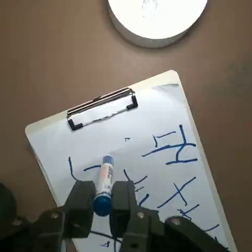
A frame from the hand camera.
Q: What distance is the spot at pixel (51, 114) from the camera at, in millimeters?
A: about 274 millimeters
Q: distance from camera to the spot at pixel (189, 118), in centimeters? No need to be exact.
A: about 28 centimeters
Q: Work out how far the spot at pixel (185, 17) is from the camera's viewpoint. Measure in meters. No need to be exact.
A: about 0.23 meters
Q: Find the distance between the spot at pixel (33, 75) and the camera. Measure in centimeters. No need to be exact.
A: about 27 centimeters
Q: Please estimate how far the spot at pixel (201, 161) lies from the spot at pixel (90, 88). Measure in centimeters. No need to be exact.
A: about 18 centimeters
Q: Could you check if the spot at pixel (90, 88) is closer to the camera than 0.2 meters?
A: no
